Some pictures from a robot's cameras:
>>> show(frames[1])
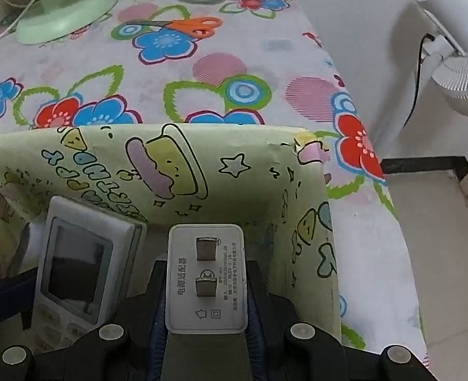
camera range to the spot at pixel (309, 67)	305 mm.
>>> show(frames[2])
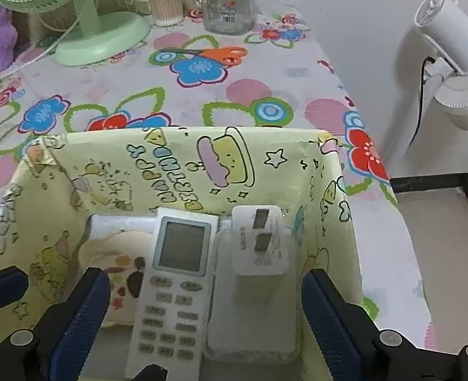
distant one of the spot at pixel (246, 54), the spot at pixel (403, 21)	The spot at pixel (403, 21).
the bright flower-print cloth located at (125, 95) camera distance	370 mm.
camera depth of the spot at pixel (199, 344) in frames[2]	173 mm.
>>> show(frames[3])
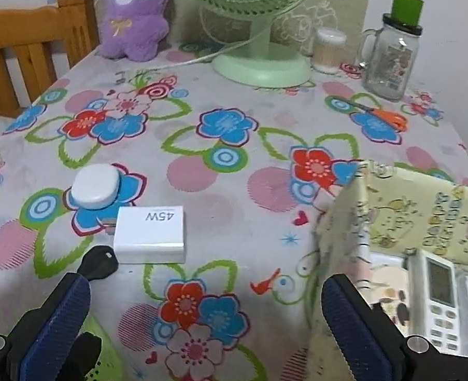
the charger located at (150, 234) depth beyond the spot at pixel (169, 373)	51 mm.
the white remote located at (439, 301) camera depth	199 mm.
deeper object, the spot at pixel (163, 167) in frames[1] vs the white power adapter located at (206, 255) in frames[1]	The spot at pixel (163, 167) in frames[1].
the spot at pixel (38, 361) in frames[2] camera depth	62 mm.
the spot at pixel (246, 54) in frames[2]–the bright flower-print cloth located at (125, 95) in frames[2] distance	177 mm.
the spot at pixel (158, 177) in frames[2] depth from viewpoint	206 mm.
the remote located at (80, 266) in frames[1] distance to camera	121 mm.
